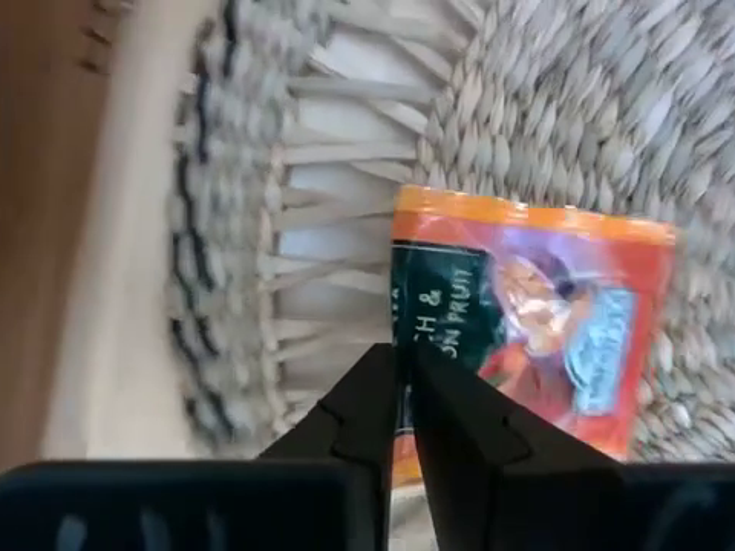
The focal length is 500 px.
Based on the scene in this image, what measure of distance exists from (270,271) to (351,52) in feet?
0.193

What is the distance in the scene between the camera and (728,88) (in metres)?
0.125

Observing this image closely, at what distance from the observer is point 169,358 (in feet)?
0.441

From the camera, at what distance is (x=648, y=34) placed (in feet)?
0.404

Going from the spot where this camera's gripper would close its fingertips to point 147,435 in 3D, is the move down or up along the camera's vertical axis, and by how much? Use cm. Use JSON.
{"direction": "down", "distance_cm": 2.5}

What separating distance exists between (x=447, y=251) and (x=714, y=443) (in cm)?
9.4

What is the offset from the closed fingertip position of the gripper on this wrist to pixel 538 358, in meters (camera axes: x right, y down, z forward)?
(0.036, 0.001, 0.019)

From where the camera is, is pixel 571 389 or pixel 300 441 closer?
pixel 300 441

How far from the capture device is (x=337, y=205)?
0.420 feet

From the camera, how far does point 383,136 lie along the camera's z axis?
0.126 metres

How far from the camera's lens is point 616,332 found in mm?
130

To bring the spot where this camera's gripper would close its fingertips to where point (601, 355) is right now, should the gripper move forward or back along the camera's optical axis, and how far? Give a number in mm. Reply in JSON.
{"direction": "forward", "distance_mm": 20}

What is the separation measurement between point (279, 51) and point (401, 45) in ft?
0.100

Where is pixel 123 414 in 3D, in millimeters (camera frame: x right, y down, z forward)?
(-69, 39, 137)

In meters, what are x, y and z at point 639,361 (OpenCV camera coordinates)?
(0.072, 0.023, 0.132)

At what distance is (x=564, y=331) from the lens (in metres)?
0.128

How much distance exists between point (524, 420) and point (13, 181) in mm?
111

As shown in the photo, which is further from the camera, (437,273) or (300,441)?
(437,273)

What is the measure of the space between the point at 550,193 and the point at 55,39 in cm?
11.9

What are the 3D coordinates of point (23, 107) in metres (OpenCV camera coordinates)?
(-0.071, -0.035, 0.101)

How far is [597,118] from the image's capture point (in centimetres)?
12.6

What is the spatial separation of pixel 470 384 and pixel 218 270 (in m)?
0.076

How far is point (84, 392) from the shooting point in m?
0.136

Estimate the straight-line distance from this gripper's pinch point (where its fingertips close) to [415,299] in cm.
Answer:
2.1
